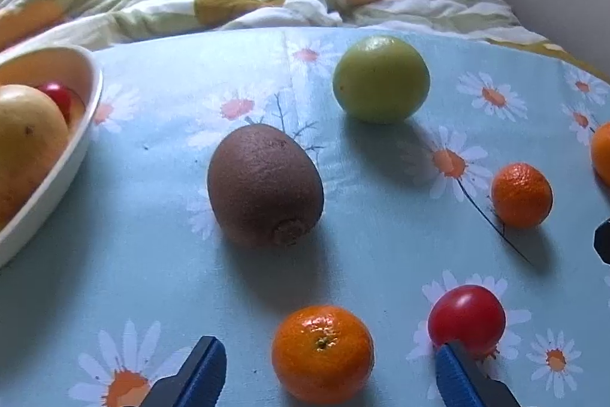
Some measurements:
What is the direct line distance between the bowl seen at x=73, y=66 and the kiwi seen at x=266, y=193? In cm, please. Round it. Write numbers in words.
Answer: Nineteen centimetres
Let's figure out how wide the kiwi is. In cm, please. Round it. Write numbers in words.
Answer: Five centimetres
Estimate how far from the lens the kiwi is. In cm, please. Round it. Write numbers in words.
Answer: Fourteen centimetres
